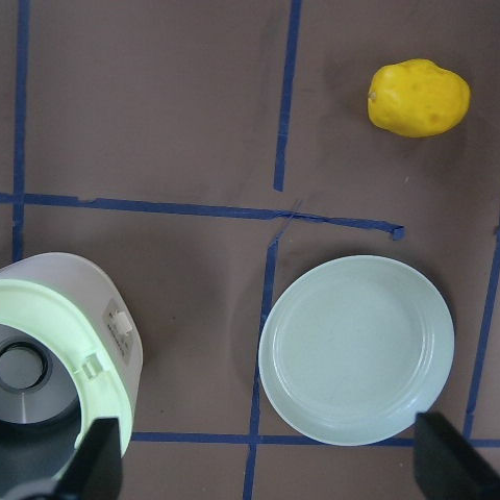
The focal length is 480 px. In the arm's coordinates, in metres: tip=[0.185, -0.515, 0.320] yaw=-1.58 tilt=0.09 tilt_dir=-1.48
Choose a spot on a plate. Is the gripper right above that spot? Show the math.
Plate: pixel (358, 341)
Going straight down, the gripper lands at: (213, 275)
Error right in the picture ~ 0.147 m
Error up in the picture ~ -0.074 m
Picture right, in the arm's axes = (cos(yaw), sin(yaw)) = (cos(-1.58), sin(-1.58)) = (-0.009, -1.000)
Picture up, in the arm's axes = (-sin(yaw), cos(yaw)) = (1.000, -0.009)
Move = error right * picture right + error up * picture up = 0.147 * (-0.009, -1.000) + (-0.074) * (1.000, -0.009) = (-0.075, -0.146) m
New position = tip + move = (0.185, -0.515) + (-0.075, -0.146) = (0.110, -0.661) m
Length of the move = sqrt((-0.075)**2 + (-0.146)**2) = 0.164 m
Lined up (within 0.02 m)? 0.164 >= 0.02, so no
